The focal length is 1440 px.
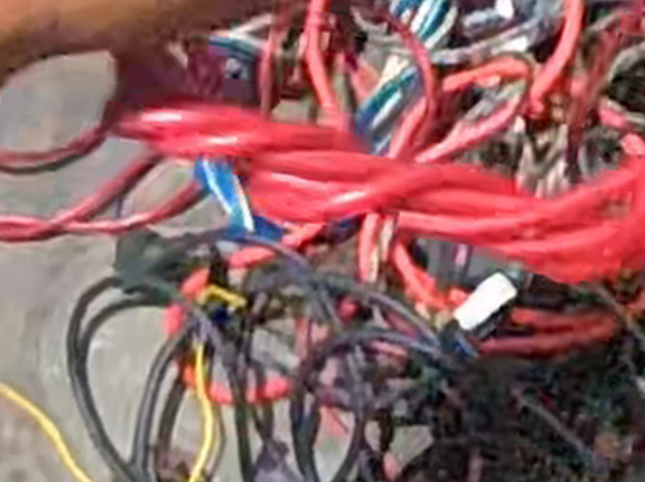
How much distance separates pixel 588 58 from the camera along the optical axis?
744mm

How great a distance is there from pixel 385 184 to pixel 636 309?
16.76 inches

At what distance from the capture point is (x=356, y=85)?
0.80 metres

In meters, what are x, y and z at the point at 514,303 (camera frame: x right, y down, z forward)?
(0.095, 0.031, 0.709)

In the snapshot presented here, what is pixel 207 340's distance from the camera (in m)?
0.75

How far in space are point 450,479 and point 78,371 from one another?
0.21m

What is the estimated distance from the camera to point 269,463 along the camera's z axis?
0.76 m

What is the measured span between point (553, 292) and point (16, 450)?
29.8cm

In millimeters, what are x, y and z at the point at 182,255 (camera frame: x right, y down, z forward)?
(-73, 8, 761)

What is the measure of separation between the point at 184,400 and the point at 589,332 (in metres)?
0.22

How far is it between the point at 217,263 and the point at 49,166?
13.3 centimetres

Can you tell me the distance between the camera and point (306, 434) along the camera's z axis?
0.76 meters

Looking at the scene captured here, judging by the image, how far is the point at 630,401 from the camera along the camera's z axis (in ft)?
2.39

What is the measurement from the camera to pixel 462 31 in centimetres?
75.5

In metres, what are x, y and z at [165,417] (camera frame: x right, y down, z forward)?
(-0.084, 0.094, 0.769)

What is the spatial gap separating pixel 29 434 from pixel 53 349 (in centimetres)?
4.8

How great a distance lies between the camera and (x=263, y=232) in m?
0.75

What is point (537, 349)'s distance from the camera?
0.73m
